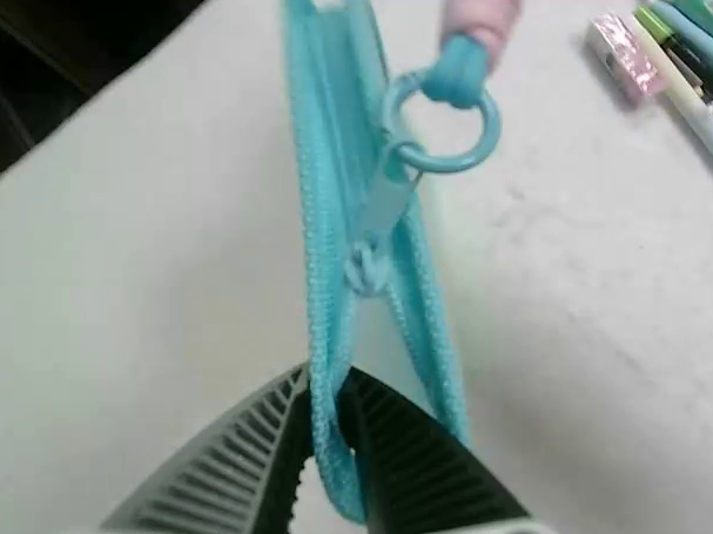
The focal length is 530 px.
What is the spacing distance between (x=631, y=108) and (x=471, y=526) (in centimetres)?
32.6

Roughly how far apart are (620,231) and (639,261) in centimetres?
2.0

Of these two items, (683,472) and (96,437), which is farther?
(96,437)

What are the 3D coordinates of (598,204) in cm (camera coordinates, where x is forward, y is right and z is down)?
(32.5, 14.7, -3.8)

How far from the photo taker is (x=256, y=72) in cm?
40.1

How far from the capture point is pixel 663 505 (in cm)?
28.2

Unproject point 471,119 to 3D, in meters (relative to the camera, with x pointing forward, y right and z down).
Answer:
(0.357, 0.077, -0.099)

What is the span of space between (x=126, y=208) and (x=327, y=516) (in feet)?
0.86

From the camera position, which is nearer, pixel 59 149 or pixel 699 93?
pixel 699 93

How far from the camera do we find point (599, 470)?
29.3cm

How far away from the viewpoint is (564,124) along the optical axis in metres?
0.34

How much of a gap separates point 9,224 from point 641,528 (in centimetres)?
48.2

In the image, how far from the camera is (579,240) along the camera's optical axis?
12.71 inches

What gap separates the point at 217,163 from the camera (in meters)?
0.39

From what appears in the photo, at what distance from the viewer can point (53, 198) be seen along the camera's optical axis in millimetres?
418

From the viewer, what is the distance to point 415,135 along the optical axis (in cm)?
36.2
